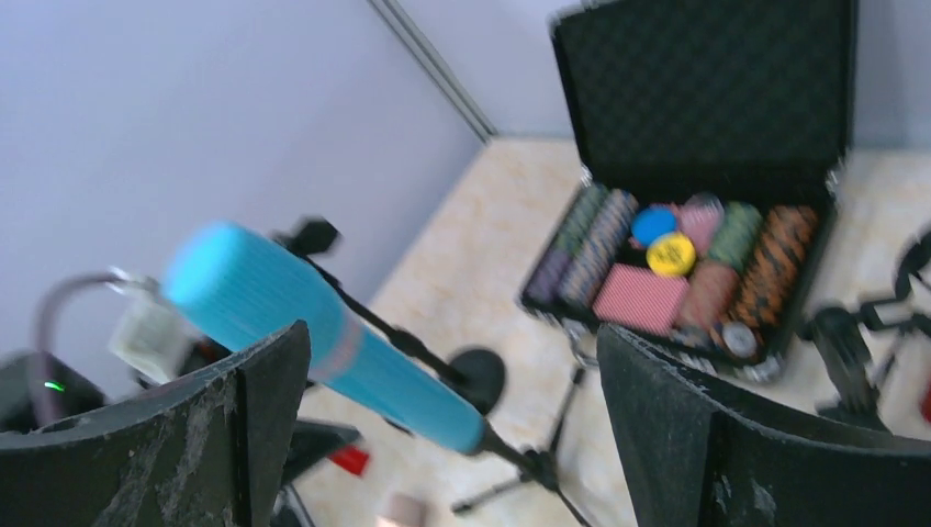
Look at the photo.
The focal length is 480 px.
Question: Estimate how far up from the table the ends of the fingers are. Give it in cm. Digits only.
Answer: 36.6

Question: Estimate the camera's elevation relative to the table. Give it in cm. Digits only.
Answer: 46.4

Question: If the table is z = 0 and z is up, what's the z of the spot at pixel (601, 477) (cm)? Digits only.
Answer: 0.0

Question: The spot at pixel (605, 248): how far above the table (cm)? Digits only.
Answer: 3.9

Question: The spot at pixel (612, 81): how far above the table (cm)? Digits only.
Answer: 14.2

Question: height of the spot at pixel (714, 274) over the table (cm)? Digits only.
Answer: 4.6

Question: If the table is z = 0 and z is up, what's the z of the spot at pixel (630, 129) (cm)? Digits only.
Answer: 8.6

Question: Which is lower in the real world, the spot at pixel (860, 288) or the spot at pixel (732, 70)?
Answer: spot at pixel (860, 288)

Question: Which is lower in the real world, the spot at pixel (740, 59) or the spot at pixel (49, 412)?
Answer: spot at pixel (740, 59)

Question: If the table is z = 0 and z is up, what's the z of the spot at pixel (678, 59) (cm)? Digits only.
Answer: 15.3

